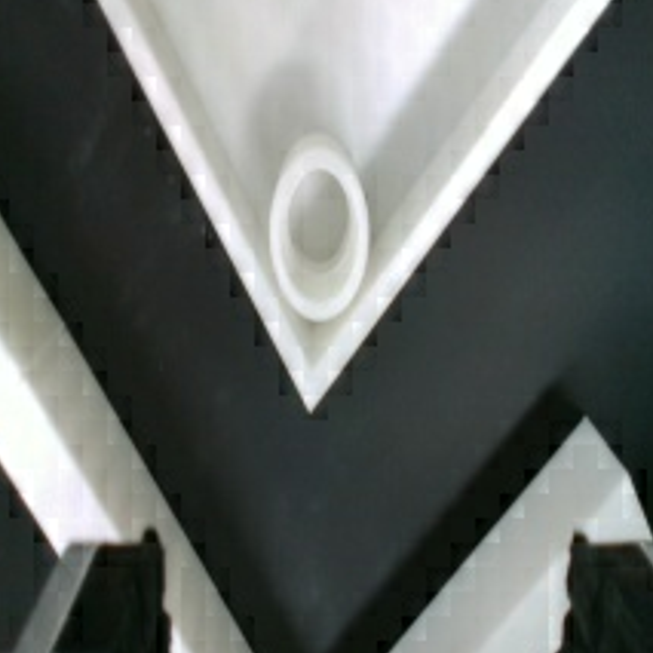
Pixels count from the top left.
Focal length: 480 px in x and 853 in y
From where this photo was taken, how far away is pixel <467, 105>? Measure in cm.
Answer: 17.3 cm.
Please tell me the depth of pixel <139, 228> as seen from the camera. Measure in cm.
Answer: 18.2 cm.
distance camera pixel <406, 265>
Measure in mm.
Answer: 156 mm.
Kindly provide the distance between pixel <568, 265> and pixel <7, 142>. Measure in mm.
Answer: 212 mm.
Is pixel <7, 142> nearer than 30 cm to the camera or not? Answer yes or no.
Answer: Yes.
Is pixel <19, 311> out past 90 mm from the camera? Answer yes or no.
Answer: Yes.
